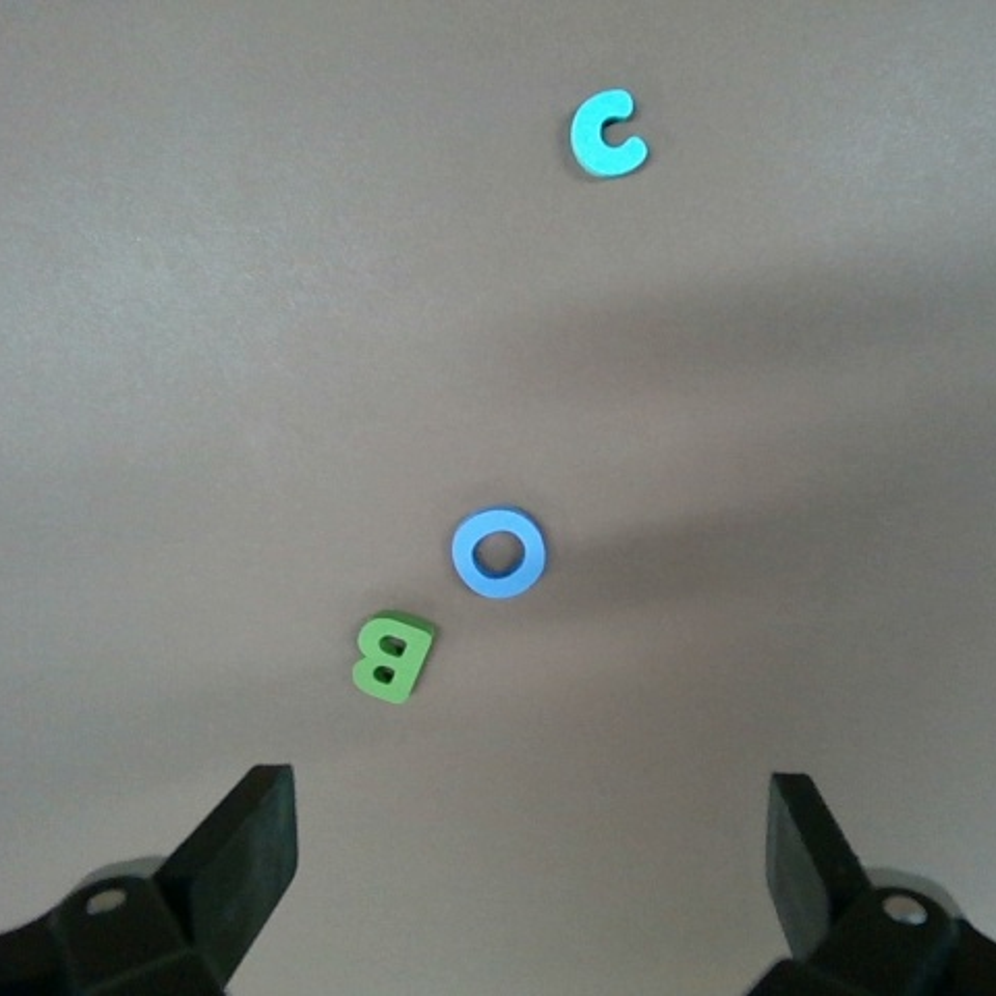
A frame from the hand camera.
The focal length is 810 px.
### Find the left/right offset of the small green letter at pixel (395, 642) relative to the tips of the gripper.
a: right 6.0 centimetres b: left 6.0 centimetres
b

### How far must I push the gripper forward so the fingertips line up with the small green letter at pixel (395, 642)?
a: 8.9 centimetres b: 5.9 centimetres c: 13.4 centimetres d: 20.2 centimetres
c

